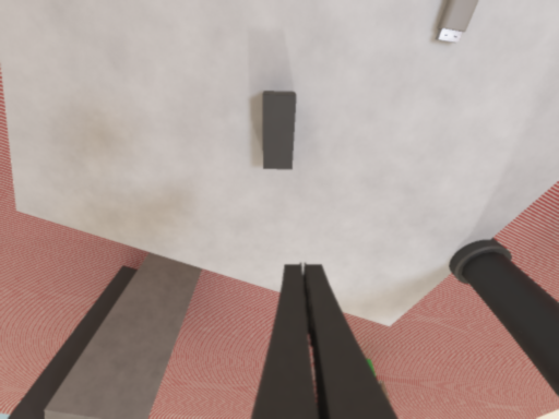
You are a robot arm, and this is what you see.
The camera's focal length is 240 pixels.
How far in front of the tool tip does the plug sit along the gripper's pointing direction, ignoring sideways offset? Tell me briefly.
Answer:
0.228 metres ahead.
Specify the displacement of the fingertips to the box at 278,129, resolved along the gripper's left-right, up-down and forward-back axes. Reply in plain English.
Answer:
To get to the box: 0.012 metres left, 0.015 metres up and 0.203 metres forward.
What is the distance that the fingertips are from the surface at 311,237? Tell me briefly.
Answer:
approx 0.295 metres
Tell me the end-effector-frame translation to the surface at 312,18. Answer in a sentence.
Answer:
It needs 0.024 metres right, 0.119 metres up and 0.239 metres forward.
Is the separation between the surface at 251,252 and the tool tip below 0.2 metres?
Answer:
no
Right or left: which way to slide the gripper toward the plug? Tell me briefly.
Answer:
Right.
